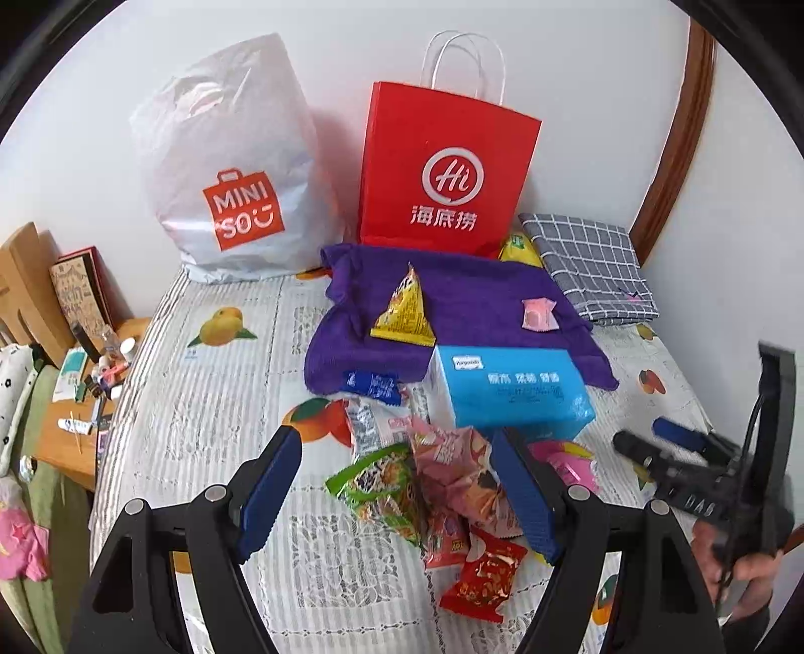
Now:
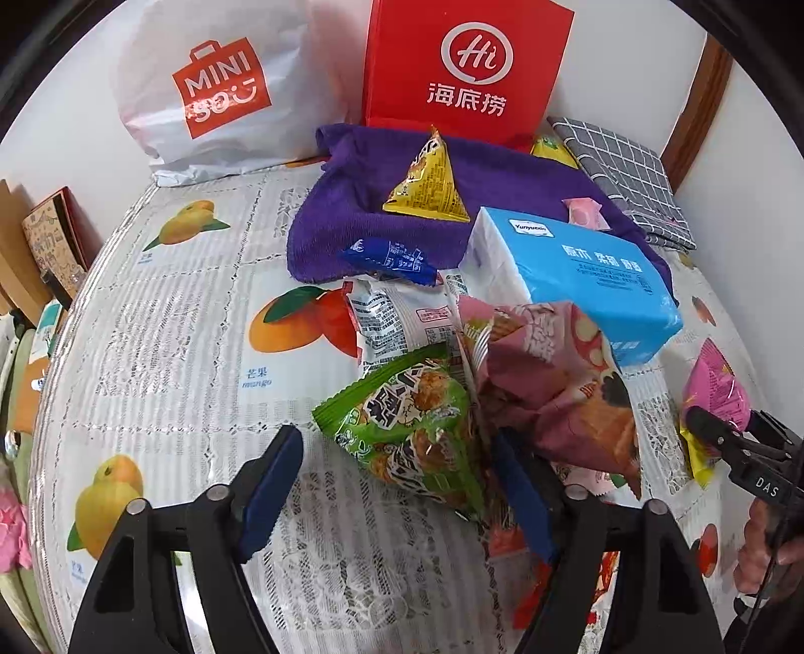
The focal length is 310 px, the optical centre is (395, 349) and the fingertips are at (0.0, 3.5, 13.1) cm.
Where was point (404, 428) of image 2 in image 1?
[376, 493]
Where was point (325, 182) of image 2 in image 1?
[330, 317]
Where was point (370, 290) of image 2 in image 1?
[360, 403]
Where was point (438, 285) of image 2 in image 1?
[404, 402]
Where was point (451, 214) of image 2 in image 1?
[421, 335]
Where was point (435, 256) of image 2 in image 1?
[406, 373]
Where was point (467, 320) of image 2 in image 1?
[416, 432]
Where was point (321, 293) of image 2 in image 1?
[328, 402]
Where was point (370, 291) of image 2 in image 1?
[360, 404]
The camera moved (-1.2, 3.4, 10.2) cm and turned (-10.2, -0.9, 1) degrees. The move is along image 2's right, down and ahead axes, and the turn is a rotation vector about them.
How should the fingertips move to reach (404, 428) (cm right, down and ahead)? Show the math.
Match in image 1: (376, 493)
Lens distortion: too large to triangulate
Depth ≈ 11.7 cm
Right of the camera = (x − centre x) × depth / focal length = (404 − 395) × 11.7 / 310 = 0.3 cm
Down from the camera = (y − centre y) × depth / focal length = (428 − 349) × 11.7 / 310 = 3.0 cm
Offset = (right, down, depth) − fingertips = (0.3, 3.0, 11.7) − (0.0, 3.5, 13.1) = (0.3, -0.5, -1.4) cm
Would the fingertips close on that exact spot? yes
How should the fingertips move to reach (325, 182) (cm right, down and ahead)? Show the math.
Match in image 1: (330, 317)
Lens distortion: too large to triangulate
Depth ≈ 19.3 cm
Right of the camera ≈ -5.0 cm
Down from the camera ≈ -11.8 cm
Offset = (right, down, depth) − fingertips = (-5.0, -11.8, 19.3) − (0.0, 3.5, 13.1) = (-5.0, -15.3, 6.2) cm
Would the fingertips close on that exact spot? no
